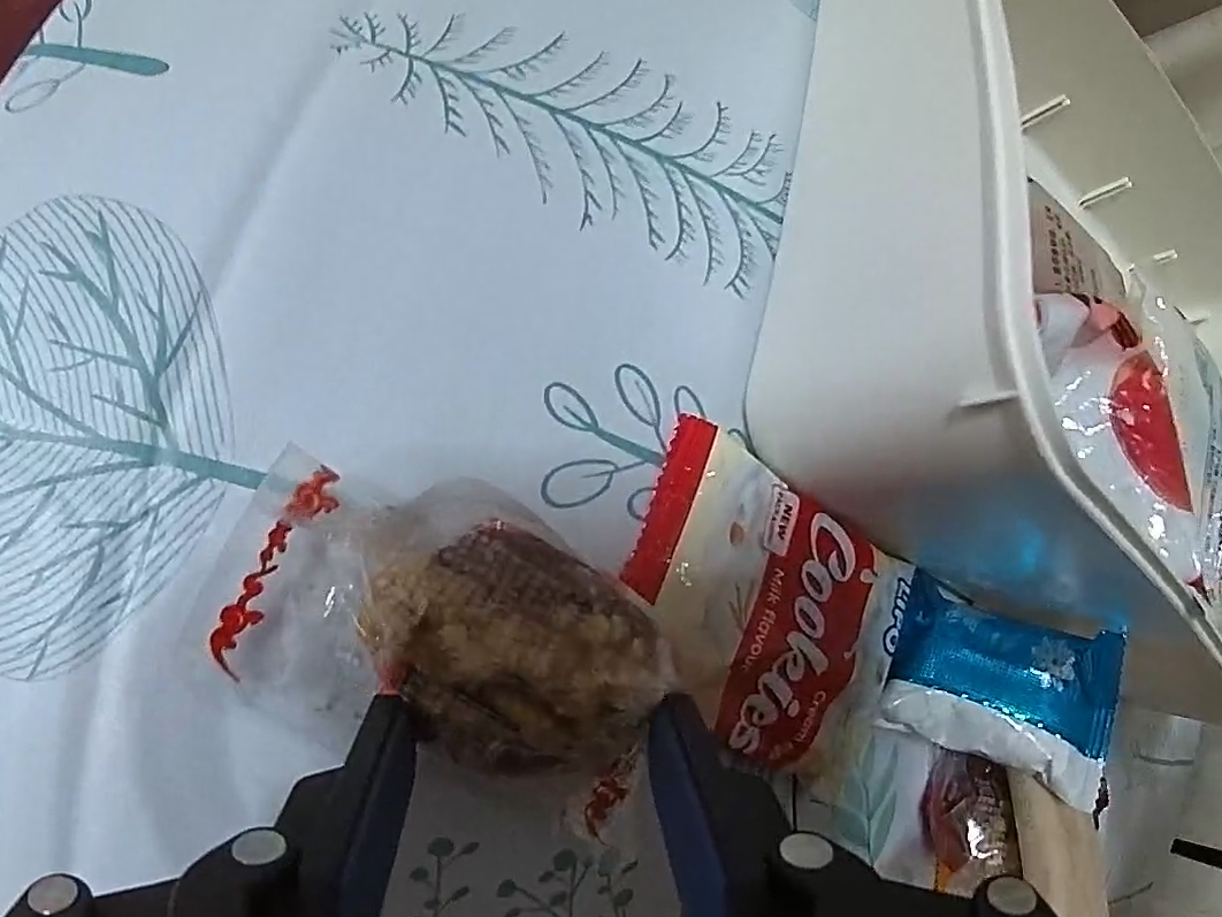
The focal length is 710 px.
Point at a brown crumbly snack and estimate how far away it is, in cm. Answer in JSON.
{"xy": [535, 664], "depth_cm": 11.1}
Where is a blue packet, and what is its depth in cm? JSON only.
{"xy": [1021, 695], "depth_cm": 14.6}
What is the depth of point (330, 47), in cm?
13.6
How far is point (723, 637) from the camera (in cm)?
14.4
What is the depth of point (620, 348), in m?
0.16
